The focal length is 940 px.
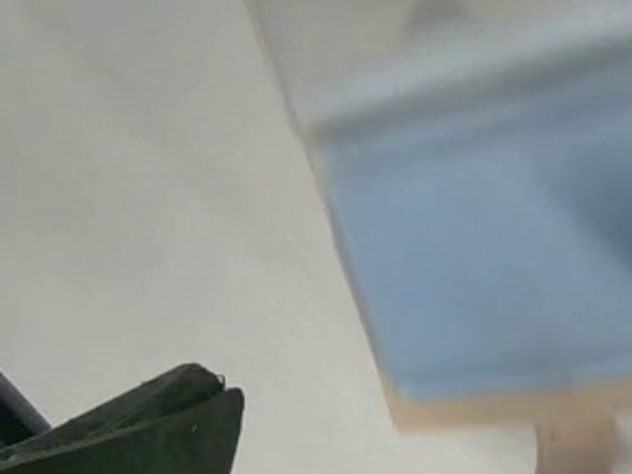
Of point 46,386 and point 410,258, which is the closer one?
point 410,258

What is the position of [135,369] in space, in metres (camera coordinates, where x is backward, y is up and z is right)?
(-0.325, -0.044, -0.057)

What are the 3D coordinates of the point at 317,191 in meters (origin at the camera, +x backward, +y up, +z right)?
(-0.260, 0.012, 0.002)

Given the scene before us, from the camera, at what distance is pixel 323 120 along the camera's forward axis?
0.828ft

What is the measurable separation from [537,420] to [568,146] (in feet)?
0.246

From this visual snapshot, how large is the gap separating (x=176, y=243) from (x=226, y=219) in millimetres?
22

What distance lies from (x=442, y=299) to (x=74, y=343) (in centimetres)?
14.8

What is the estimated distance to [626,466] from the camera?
0.229 meters

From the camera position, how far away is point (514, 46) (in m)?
0.215

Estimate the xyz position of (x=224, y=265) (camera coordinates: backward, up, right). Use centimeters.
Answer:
(-28.9, -0.9, -2.5)

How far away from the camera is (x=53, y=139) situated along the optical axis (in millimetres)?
314

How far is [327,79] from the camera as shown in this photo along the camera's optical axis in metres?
0.248

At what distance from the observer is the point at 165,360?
316mm

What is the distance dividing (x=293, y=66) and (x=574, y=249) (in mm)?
89

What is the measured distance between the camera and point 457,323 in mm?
245

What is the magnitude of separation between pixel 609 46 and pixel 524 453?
4.39 inches

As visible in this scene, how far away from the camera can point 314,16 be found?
24.5cm

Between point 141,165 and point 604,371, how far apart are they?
0.151 metres

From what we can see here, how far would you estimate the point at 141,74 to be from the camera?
0.934 feet
